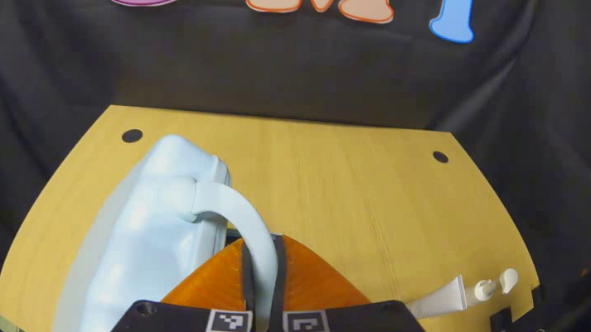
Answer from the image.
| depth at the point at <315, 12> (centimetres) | 47.7 |
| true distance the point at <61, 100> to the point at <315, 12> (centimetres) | 76.6 |
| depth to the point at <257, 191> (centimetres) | 51.9 |
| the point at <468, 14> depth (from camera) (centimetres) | 49.6 |
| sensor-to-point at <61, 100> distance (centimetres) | 53.6 |
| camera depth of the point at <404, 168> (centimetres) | 63.5 |
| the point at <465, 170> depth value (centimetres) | 66.3 |
